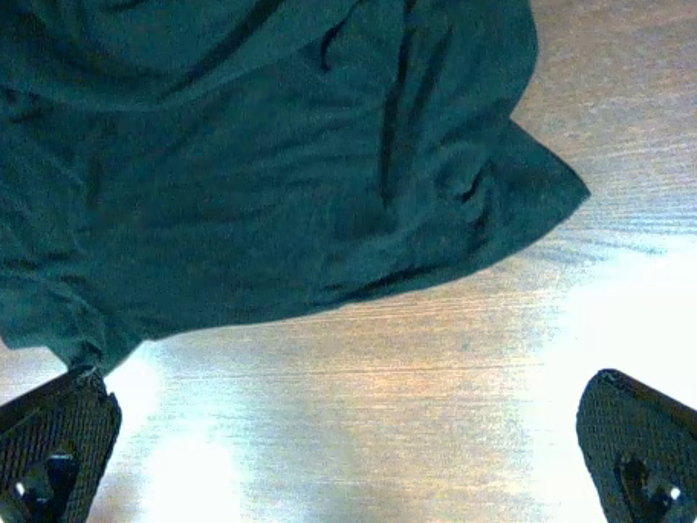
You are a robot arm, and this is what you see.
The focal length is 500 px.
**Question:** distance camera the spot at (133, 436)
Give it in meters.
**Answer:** About 0.470 m.

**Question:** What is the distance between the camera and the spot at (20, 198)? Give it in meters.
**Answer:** Its depth is about 0.417 m.

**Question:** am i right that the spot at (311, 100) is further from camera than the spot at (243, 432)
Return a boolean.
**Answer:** false

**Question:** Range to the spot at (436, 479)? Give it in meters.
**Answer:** Close to 0.402 m.

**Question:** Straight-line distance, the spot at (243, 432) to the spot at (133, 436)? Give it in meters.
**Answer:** They're about 0.119 m apart.

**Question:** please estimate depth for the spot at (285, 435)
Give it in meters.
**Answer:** Approximately 0.425 m.

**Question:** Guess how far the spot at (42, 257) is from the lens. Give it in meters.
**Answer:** Estimated at 0.430 m.

